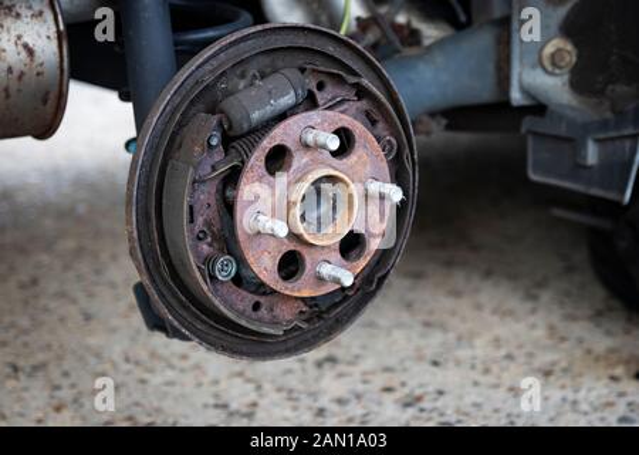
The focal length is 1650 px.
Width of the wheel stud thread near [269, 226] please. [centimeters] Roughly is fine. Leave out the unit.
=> 1
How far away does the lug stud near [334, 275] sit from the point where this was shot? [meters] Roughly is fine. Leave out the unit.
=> 1.20
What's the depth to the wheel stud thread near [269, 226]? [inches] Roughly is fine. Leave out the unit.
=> 45
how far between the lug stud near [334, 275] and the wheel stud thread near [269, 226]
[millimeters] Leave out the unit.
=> 74
